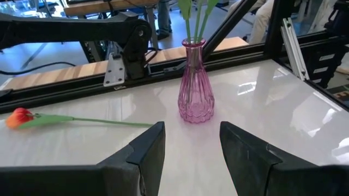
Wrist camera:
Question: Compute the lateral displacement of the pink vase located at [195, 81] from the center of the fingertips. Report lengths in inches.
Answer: Right: 0.8 inches

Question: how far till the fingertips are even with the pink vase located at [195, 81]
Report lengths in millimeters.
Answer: 177 millimeters

